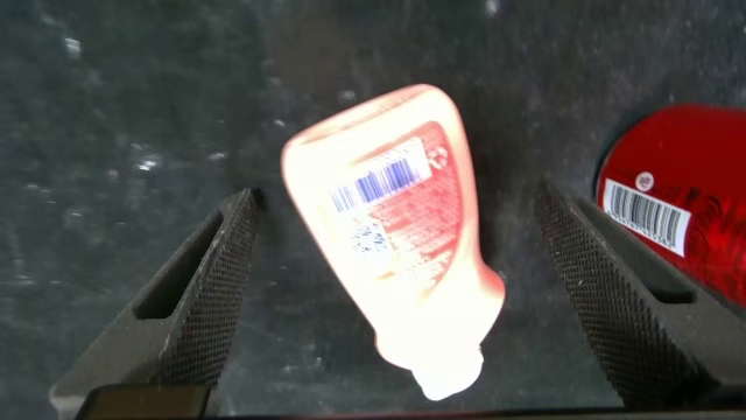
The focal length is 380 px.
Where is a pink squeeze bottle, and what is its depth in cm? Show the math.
Location: (394, 239)
Opposite edges: (337, 277), (478, 220)
Apparent size = √((478 - 337)² + (277 - 220)²) = 152 px
Real size ≈ 4.9 cm
Distance from the camera = focal length × real size / apparent size = 380 × 4.9 / 152 = 12.3 cm
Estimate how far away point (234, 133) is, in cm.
11.8
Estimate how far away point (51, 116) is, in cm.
10.7
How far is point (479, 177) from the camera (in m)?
0.140
